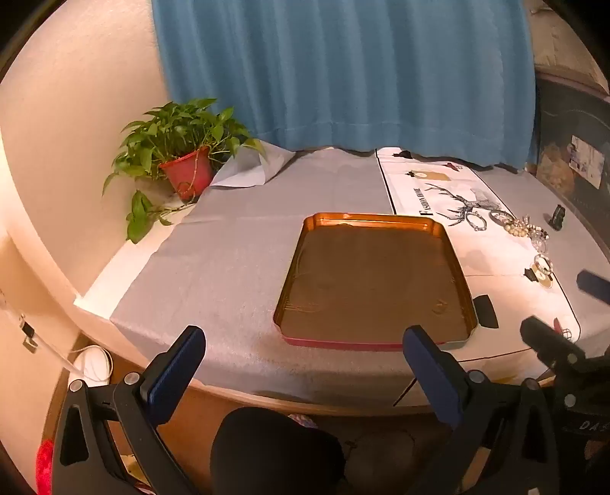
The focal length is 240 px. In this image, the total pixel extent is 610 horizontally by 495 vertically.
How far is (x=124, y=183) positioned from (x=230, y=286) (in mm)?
490

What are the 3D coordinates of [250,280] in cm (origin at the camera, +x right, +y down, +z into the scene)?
(-8.1, 3.4, 35.2)

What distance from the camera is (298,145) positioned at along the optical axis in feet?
2.310

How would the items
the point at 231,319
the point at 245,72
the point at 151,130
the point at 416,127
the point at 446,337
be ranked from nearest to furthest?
the point at 446,337, the point at 231,319, the point at 151,130, the point at 245,72, the point at 416,127

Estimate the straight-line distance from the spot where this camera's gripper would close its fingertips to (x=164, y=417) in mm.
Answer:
90

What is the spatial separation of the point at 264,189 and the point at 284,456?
22.54 inches

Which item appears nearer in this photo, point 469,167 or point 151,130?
point 151,130

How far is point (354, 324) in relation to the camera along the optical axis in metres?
0.272

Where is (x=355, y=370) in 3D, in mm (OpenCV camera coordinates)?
(56, 122, 230)

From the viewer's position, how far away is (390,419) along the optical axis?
0.557 metres

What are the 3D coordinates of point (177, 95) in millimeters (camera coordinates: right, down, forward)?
(-446, -580, 590)

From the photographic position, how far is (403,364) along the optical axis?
0.730ft

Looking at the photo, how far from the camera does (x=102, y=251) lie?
0.451 metres

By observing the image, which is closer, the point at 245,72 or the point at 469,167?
the point at 245,72

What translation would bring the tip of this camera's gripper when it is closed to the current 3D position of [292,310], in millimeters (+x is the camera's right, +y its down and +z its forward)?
(-14, 33, 171)

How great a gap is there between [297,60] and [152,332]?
76.1cm

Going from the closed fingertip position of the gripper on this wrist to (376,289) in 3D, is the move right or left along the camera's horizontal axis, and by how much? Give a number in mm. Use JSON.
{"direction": "right", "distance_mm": 98}

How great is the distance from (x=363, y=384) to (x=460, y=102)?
30.14 inches

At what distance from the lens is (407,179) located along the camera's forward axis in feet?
1.804

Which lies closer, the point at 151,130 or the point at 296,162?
the point at 151,130

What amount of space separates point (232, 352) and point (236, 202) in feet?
1.310

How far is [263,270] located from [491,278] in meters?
0.366

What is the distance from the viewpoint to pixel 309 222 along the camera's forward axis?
429 millimetres

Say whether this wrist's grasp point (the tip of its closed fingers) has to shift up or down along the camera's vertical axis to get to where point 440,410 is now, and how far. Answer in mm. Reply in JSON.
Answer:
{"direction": "down", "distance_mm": 20}

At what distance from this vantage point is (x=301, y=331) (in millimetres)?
276

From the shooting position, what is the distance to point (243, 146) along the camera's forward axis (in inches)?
23.17

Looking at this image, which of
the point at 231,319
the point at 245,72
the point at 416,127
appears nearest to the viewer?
the point at 231,319
